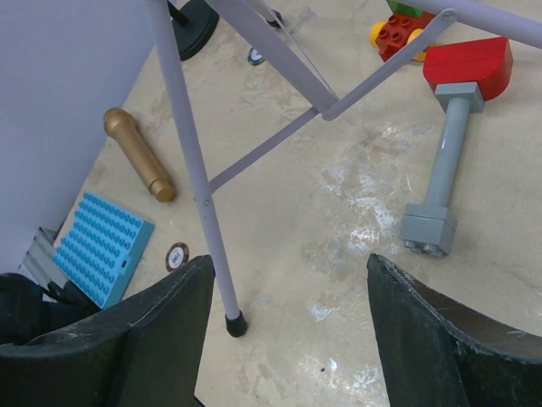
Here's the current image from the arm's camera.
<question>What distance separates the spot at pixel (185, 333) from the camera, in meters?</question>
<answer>Around 0.113 meters</answer>
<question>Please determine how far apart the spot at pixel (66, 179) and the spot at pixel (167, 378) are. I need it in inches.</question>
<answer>Around 30.1 inches</answer>
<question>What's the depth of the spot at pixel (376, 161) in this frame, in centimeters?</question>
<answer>Around 37.3 centimeters</answer>
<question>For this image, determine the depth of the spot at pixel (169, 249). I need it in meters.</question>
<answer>Around 0.519 meters</answer>
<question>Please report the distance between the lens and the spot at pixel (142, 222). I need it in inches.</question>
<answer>Around 21.3 inches</answer>
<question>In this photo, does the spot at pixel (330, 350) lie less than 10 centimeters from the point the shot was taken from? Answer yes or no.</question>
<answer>No</answer>
